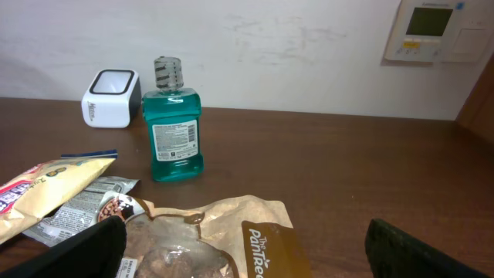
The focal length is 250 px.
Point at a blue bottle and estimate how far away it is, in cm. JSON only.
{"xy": [172, 103], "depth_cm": 31.6}
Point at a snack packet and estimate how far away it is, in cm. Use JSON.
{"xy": [43, 188], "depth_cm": 27.0}
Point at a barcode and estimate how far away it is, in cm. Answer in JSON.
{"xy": [191, 127], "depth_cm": 34.3}
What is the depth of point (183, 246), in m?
0.25
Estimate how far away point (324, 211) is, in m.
0.34
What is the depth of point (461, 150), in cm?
51.5
